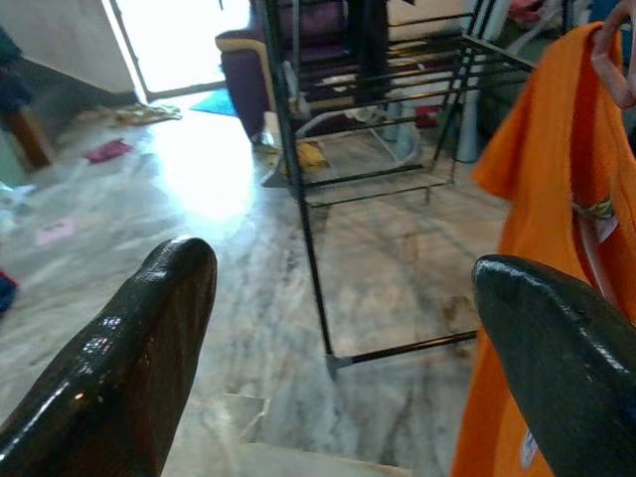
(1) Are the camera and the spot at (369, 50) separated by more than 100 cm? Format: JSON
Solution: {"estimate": false}
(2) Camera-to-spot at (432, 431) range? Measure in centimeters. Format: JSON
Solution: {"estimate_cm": 78.7}
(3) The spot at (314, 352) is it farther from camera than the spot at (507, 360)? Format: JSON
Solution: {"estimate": true}
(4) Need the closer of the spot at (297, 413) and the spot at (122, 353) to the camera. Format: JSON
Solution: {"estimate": "spot at (122, 353)"}
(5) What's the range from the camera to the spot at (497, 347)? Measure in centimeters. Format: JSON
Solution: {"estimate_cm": 9.1}
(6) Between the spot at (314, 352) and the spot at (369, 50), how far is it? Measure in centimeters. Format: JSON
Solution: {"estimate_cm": 69.1}
